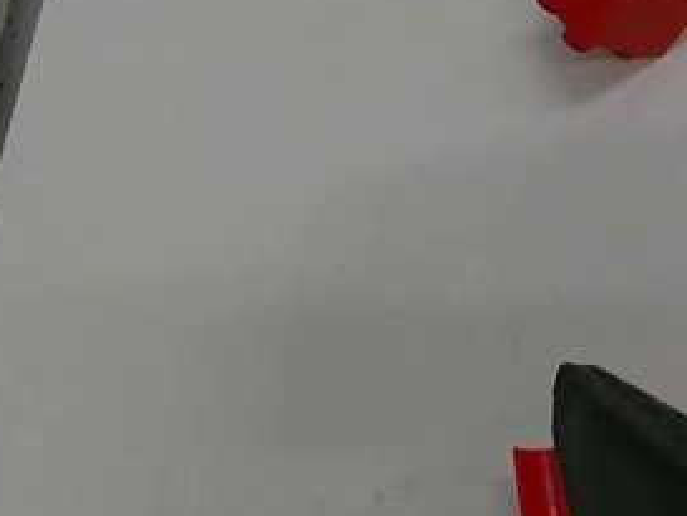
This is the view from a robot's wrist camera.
From this vantage point, how far off is pixel (x=44, y=328), in meters? Answer: 0.356 metres.
nearer the camera? pixel (x=640, y=479) or pixel (x=240, y=21) Answer: Pixel (x=640, y=479).
Of pixel (x=625, y=295) and pixel (x=592, y=499), which sits deeper in the scene? Answer: Pixel (x=625, y=295).
